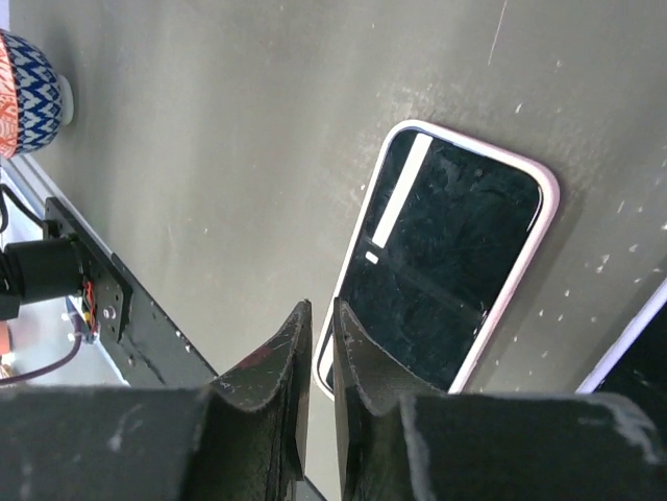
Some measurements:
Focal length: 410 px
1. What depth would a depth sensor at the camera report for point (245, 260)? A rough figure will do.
27 cm
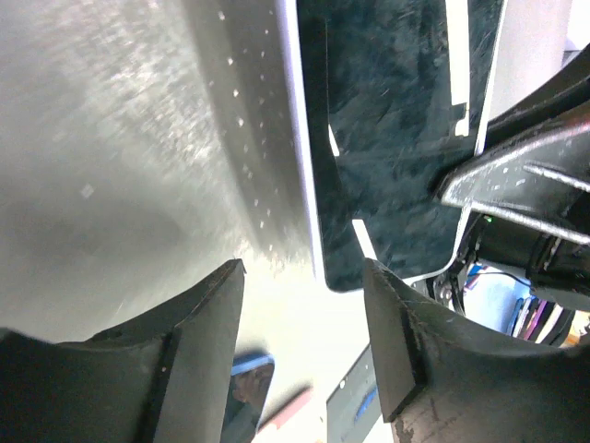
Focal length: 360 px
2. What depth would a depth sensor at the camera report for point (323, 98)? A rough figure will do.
13 cm
